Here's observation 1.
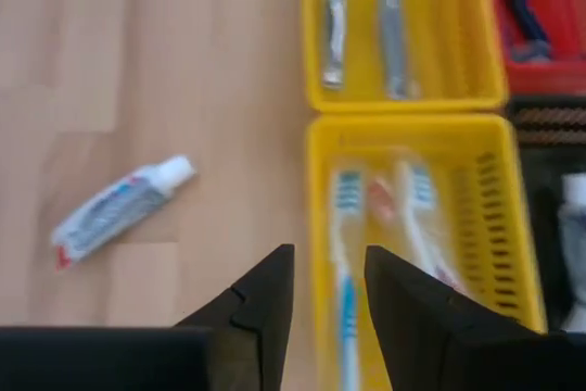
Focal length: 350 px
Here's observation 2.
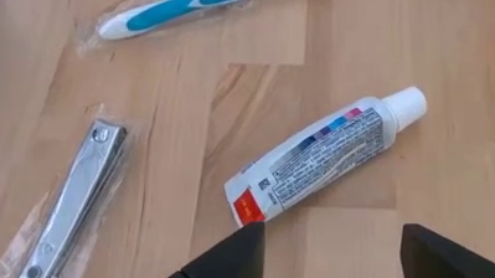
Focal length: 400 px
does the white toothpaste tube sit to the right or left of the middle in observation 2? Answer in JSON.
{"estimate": "right"}
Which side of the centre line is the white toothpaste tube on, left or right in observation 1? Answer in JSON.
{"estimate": "left"}
